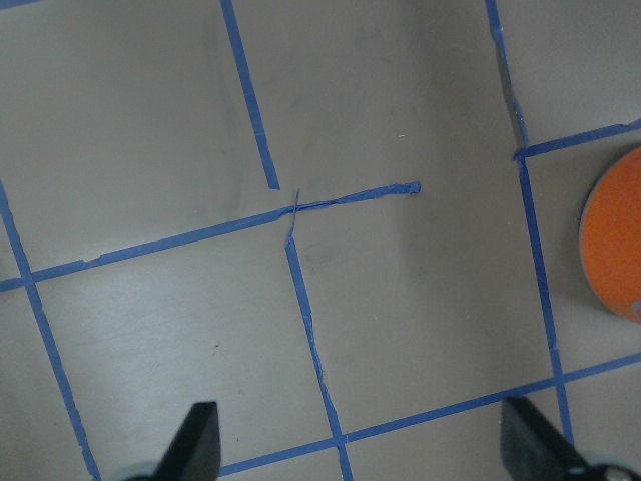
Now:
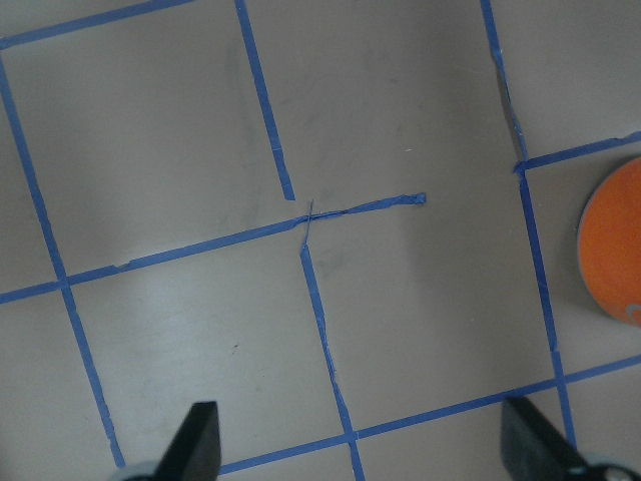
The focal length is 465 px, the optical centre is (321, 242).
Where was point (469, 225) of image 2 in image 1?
[465, 217]
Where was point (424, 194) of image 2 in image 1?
[418, 184]
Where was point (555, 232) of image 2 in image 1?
[556, 224]
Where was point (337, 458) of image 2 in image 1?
[325, 463]
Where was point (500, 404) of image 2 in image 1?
[498, 404]
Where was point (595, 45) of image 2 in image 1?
[601, 24]
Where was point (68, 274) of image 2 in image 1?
[33, 269]
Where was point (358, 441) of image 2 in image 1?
[347, 444]
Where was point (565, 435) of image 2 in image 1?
[564, 435]
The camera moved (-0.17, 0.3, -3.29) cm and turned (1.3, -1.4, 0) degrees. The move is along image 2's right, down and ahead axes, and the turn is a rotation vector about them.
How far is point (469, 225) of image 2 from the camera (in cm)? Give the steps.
In image 1: (465, 217)
Lens distortion: small
Corrected for the turn = (465, 217) rotated by (-1.3, 1.4, 0) degrees = (477, 227)
Disparity in x = 477 - 469 = 8 px, too small to triangulate
Depth ≈ 48.5 cm
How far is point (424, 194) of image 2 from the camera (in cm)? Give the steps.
In image 1: (418, 184)
Lens distortion: small
Corrected for the turn = (418, 184) rotated by (-1.3, 1.4, 0) degrees = (430, 194)
Disparity in x = 430 - 424 = 6 px, too small to triangulate
Depth ≈ 47.9 cm
